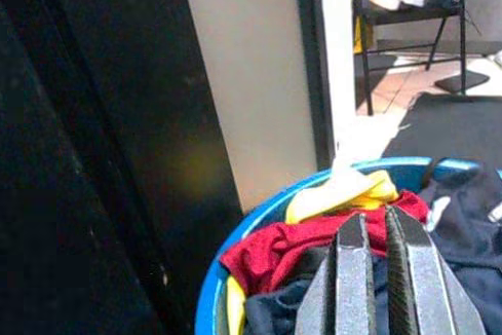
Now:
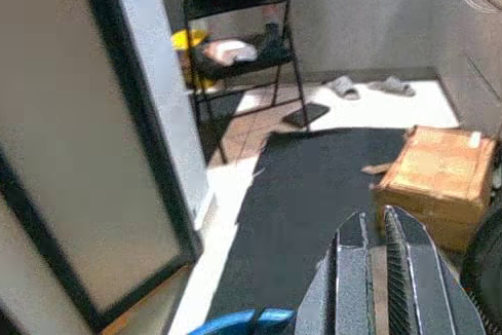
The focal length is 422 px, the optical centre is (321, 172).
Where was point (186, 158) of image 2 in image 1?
[340, 84]
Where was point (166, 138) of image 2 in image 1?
[327, 53]
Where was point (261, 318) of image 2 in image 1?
[438, 166]
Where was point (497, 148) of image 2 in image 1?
out of view
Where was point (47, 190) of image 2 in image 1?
[215, 72]
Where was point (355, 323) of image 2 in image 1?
on the gripper
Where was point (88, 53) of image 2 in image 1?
out of view
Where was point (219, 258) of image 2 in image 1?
hidden
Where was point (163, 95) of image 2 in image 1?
[331, 8]
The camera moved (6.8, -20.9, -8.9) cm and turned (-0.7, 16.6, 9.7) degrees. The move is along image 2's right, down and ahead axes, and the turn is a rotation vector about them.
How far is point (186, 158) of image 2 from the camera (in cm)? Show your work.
Match in image 1: (340, 84)
Lens distortion: small
Corrected for the turn = (340, 84) rotated by (0.7, -16.6, -9.7) degrees = (200, 84)
Disparity in y = 84 - 158 = -74 px
Pixels from centre = 84 - 172 = -88 px
Depth = (focal length · move down - pixels from centre · move ahead) / disparity = (422 · (-20.9) - (-88) · (-8.9)) / (-74) = (-8819.8 - 783.2) / (-74) = -9603 / (-74) = 129.8 cm
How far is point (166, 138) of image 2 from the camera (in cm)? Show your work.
Match in image 1: (327, 53)
Lens distortion: small
Corrected for the turn = (327, 53) rotated by (0.7, -16.6, -9.7) degrees = (180, 53)
Disparity in y = 53 - 138 = -85 px
Pixels from centre = 53 - 172 = -119 px
Depth = (focal length · move down - pixels from centre · move ahead) / disparity = (422 · (-20.9) - (-119) · (-8.9)) / (-85) = (-8819.8 - 1059.1) / (-85) = -9878.9 / (-85) = 116.2 cm
